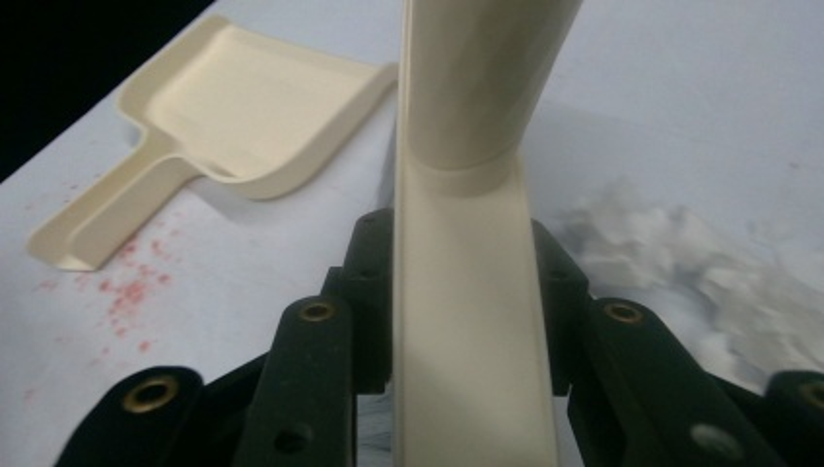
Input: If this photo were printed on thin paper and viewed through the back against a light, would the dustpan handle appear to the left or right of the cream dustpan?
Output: right
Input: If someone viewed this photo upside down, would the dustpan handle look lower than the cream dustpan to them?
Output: no
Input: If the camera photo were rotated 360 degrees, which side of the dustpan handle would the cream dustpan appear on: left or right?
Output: right
